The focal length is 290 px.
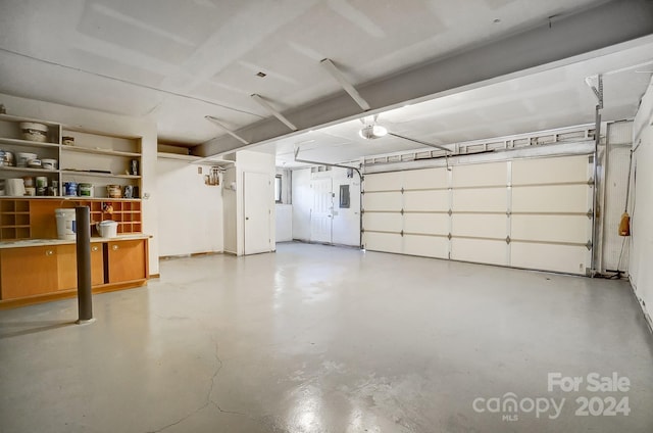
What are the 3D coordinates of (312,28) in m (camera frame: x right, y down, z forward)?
(-0.11, -1.51, 2.30)

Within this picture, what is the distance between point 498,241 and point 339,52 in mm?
5560

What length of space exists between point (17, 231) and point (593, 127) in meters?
9.32

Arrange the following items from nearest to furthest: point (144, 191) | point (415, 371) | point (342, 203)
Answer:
point (415, 371), point (144, 191), point (342, 203)

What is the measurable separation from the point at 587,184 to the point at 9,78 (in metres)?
8.70

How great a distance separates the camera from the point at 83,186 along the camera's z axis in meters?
4.27

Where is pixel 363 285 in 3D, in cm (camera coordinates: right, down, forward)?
(61, 114, 475)

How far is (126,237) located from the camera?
169 inches

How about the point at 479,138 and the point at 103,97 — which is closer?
the point at 103,97

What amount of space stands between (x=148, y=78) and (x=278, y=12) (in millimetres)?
1997

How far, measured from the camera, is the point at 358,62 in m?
2.81

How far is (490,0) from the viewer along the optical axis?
1.97 meters

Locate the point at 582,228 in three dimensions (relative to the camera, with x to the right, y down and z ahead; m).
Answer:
(4.75, 0.22, 5.35)

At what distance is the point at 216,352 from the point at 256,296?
161cm

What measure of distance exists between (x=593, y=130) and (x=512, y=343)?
193 inches

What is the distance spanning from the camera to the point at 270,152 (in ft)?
25.8

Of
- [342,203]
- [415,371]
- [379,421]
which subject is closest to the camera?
[379,421]

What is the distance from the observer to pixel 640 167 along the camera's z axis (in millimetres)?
3996

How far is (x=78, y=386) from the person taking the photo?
2025 mm

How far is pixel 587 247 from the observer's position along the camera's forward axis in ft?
17.4

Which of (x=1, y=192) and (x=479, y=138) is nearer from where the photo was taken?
(x=1, y=192)

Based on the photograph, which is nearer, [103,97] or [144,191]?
[103,97]

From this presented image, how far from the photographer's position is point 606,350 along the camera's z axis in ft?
8.45
